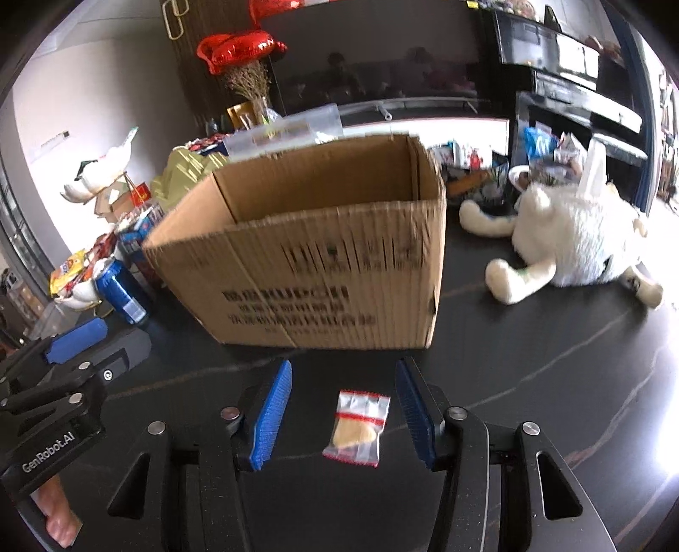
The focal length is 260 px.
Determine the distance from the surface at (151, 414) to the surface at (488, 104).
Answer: 1910 mm or so.
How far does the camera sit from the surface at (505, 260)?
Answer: Close to 285 mm.
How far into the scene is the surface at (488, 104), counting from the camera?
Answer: 1097 mm or so.
